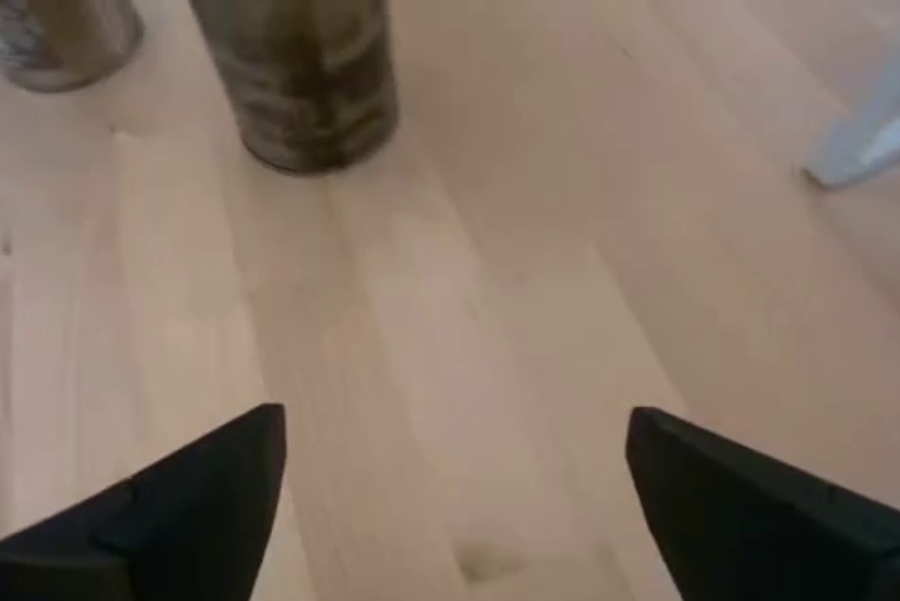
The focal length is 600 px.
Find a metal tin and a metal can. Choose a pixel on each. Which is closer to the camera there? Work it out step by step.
Metal tin: pixel (302, 49), depth ≈ 21.4 cm
Metal can: pixel (60, 43), depth ≈ 28.5 cm
Comparison: 21.4 < 28.5
Answer: metal tin
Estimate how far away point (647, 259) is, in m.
0.243
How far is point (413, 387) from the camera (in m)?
0.222
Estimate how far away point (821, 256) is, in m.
0.240
